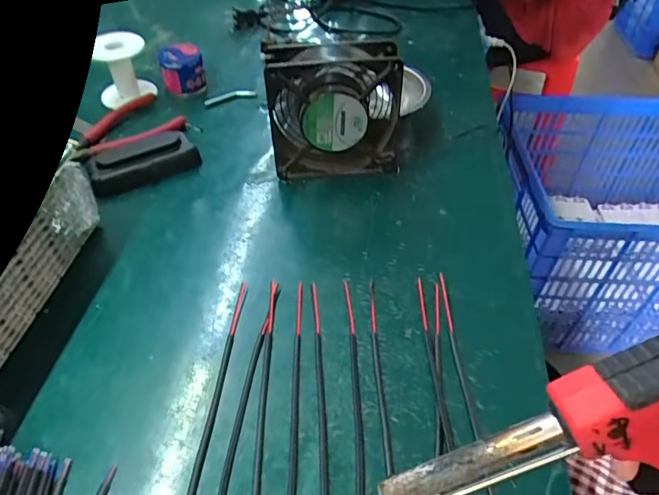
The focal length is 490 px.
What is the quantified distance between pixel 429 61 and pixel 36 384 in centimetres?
53.2

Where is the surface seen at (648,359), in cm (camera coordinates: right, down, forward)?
(13.1, 4.6, 20.2)

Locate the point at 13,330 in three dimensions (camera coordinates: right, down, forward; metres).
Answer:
(-0.229, 0.060, 0.353)

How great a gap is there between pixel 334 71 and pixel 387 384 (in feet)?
0.908

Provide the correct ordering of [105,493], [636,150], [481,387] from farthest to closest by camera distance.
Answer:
[636,150] → [481,387] → [105,493]

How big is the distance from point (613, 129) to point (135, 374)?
1286 millimetres

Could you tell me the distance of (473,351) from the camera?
0.348m

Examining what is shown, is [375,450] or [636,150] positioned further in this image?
[636,150]

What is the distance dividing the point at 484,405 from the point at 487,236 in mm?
173

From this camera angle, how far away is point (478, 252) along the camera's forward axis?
1.407 ft

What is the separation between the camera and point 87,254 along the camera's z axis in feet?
1.390

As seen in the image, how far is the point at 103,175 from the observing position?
464mm

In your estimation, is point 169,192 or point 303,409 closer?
point 303,409

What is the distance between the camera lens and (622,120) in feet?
3.951

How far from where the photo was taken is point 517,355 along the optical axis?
1.139ft

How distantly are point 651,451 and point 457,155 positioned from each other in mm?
351

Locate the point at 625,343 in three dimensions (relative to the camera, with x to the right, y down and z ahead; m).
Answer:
(0.684, 0.222, 1.136)

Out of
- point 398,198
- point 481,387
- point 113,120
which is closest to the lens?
point 481,387

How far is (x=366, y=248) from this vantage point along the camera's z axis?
0.418 meters

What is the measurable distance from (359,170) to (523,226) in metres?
0.630

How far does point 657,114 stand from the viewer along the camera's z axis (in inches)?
46.85

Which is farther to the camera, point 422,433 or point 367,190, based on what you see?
point 367,190

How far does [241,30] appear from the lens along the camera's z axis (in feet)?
2.293
